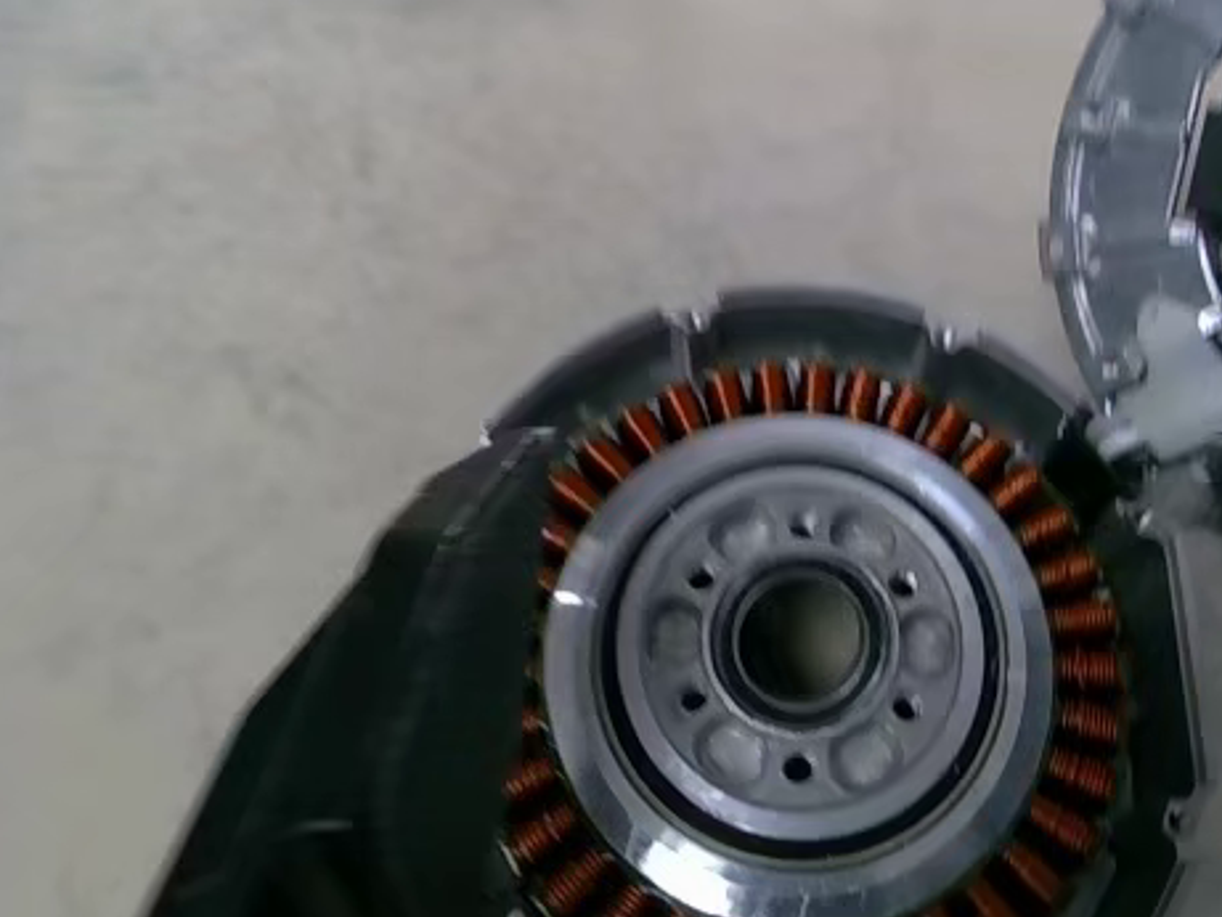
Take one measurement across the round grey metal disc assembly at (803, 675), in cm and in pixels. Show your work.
Actual span ≈ 5.2 cm
Endpoints: (544, 675), (1051, 675)
Apparent span = 1051 − 544 = 507 px
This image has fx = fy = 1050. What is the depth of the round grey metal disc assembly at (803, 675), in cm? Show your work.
Distance = focal length × actual span / apparent span = 1050 × 5.2 / 507 = 10.8 cm
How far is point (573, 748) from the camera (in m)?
0.105
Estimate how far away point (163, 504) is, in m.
0.140
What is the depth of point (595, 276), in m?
0.161
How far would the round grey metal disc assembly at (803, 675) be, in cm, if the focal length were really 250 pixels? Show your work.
Distance = focal length × actual span / apparent span = 250 × 5.2 / 507 = 2.6 cm
